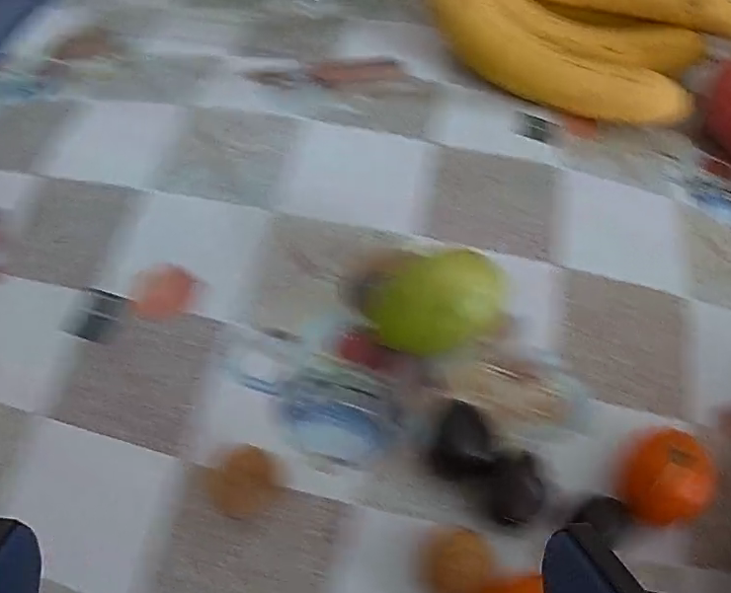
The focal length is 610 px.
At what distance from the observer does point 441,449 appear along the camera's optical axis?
0.677 ft

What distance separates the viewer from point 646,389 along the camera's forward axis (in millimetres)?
239

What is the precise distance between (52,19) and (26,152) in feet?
0.571

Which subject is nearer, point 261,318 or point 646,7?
point 261,318

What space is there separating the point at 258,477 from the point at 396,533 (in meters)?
0.054

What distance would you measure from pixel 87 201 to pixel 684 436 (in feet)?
0.952

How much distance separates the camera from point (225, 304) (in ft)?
0.839

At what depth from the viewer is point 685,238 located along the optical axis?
282 mm

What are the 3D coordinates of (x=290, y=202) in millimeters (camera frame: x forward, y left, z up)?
(285, 35, 45)

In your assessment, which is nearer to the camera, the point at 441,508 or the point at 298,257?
the point at 441,508

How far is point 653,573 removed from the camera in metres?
0.197

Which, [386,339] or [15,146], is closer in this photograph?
[386,339]

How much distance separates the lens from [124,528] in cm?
20.1

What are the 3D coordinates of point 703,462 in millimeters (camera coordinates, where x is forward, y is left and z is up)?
(192, -126, -57)

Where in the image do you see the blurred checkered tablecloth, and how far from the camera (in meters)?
(492, 188), 0.292 meters

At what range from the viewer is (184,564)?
19.5 centimetres

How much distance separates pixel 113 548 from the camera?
0.196 metres

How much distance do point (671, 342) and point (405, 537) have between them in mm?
148
